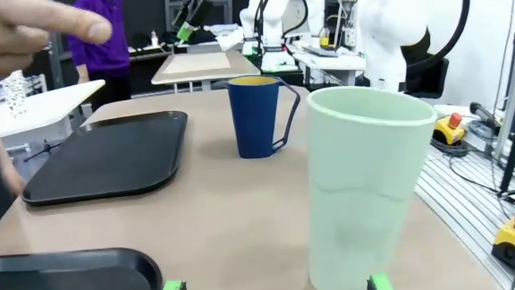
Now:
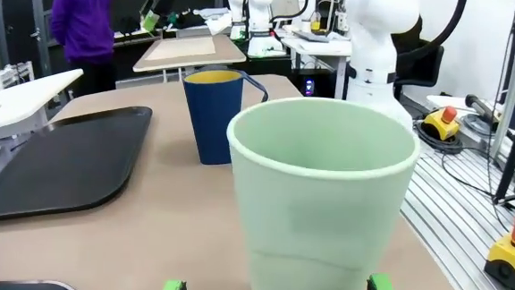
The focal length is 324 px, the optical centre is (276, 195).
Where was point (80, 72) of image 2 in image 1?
[102, 82]
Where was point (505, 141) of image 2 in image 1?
[507, 143]
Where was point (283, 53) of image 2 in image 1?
[296, 67]
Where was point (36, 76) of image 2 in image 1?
[49, 88]
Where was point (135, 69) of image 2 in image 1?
[153, 82]
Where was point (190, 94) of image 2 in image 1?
[233, 96]
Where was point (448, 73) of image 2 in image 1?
[453, 86]
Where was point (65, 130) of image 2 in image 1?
[104, 130]
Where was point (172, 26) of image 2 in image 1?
[183, 42]
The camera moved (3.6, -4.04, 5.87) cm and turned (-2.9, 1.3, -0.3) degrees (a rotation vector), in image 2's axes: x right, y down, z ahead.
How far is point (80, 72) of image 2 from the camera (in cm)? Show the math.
Same point in image 1: (102, 82)
Lens distortion: too large to triangulate
Depth by eye: about 112.1 cm
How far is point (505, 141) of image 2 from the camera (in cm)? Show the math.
Same point in image 1: (507, 143)
Lens distortion: too large to triangulate
Depth by eye: about 73.6 cm
